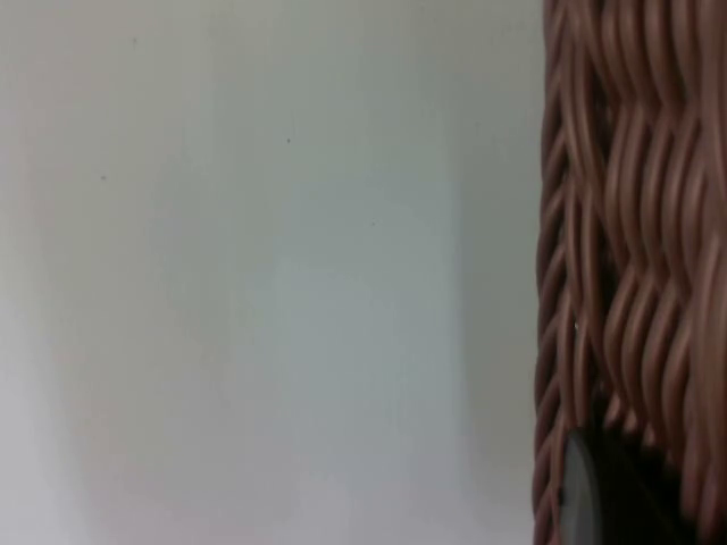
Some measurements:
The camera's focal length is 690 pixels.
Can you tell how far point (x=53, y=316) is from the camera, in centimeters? Estimated at 21.7 centimeters.
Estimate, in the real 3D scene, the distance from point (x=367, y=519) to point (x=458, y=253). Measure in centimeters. Roughly 11.3 centimeters in a straight line.
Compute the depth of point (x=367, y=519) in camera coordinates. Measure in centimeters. 28.1 centimeters.
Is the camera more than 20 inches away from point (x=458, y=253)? nope
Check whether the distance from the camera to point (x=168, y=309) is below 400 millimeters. yep
